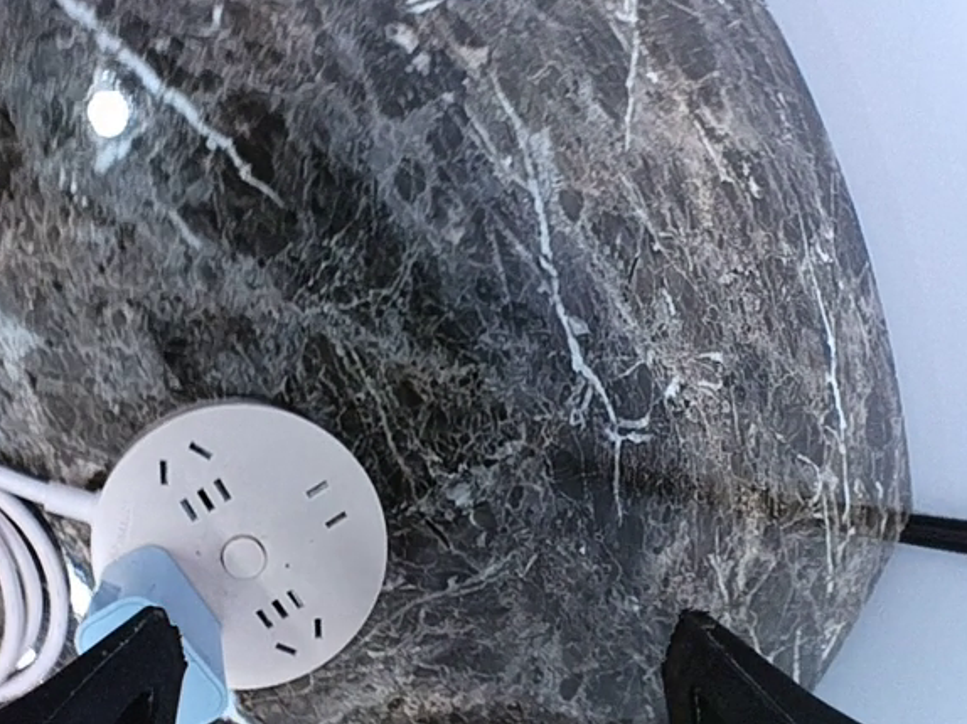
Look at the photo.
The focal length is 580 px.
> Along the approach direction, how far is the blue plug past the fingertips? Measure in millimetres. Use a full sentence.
Projected onto the approach axis, the distance from the fingertips to the blue plug comes to 38 mm.
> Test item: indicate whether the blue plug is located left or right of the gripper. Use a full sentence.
To reach the blue plug, the hand has to go left.
